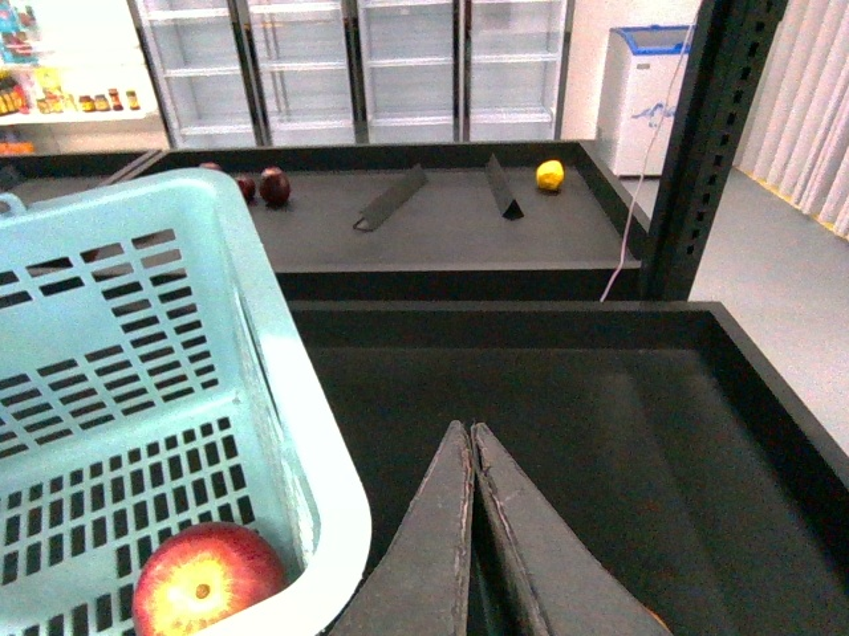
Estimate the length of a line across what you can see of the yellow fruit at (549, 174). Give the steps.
Actual size ≈ 8.1 cm
Edge pixels: (549, 159), (549, 192)
Apparent size = 192 − 159 = 33 px
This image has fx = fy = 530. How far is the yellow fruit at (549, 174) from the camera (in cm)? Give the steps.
Depth = focal length × actual size / apparent size = 530 × 8.1 / 33 = 130.1 cm
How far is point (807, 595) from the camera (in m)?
0.470
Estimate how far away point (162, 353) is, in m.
0.395
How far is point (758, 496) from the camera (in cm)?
56.2
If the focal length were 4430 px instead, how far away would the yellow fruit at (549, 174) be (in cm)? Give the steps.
Depth = focal length × actual size / apparent size = 4430 × 8.1 / 33 = 1087.4 cm
